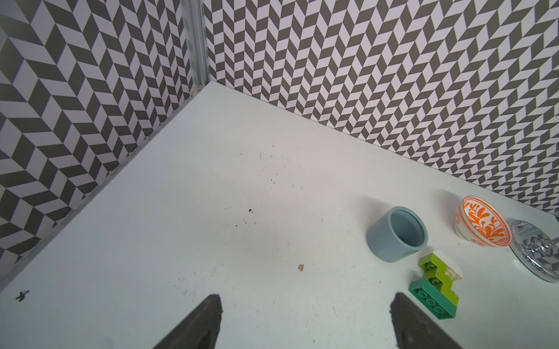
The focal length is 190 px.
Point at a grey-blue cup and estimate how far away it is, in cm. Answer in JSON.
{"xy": [396, 236], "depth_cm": 31.6}
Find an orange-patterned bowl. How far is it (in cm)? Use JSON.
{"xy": [482, 223], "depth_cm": 46.1}
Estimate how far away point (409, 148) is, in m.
0.580
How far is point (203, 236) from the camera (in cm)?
30.8
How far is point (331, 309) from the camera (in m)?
0.300
